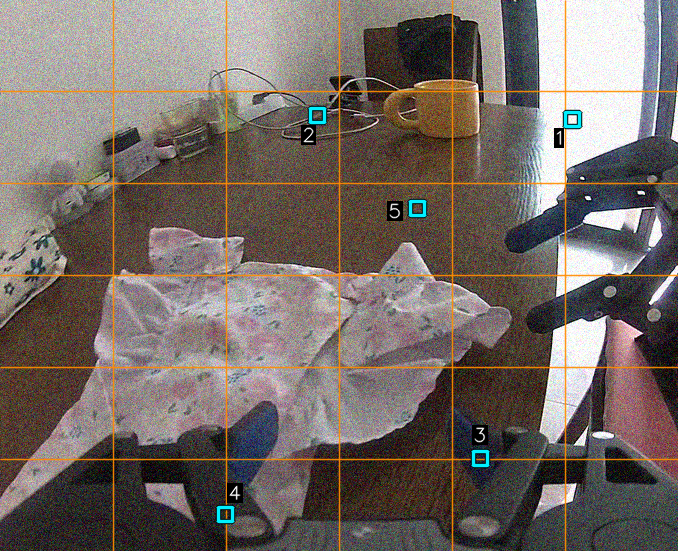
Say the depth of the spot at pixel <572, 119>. Approx. 127.8 cm.
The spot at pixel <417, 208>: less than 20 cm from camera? No.
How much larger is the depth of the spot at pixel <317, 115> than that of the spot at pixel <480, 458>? Approx. 67.5 cm.
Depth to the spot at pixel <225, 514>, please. Approx. 5.8 cm.
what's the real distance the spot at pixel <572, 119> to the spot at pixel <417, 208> Approx. 135.8 cm.
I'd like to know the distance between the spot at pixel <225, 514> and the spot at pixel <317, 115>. Approx. 80.4 cm.
